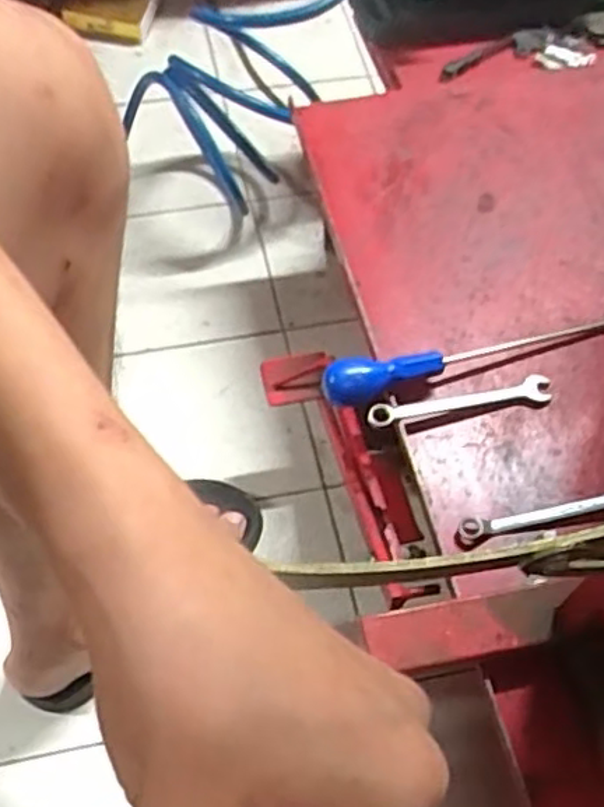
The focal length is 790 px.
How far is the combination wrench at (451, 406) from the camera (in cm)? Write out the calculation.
Opposite edges: (366, 414), (550, 389)
Real size across the line of sight ≈ 14.2 cm
Size in the image = √((550 − 366)² + (414 − 389)²) = 186 px
Distance from the camera = focal length × real size / size in the image = 790 × 14.2 / 186 = 60.3 cm
